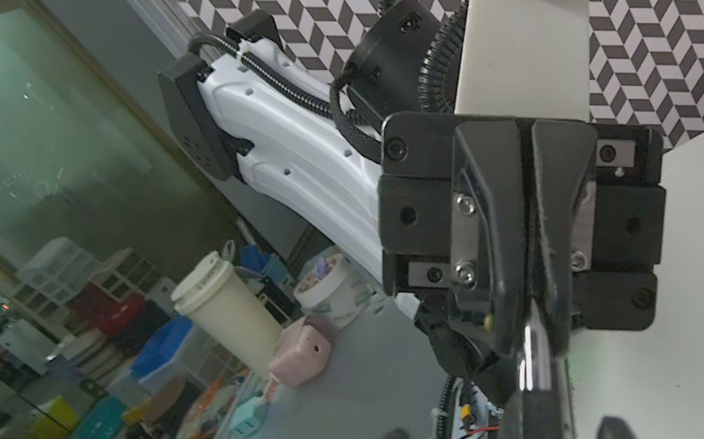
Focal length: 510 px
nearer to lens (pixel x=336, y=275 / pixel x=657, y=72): Pixel x=657, y=72
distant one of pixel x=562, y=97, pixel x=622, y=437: Pixel x=562, y=97
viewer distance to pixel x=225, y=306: 0.81 metres
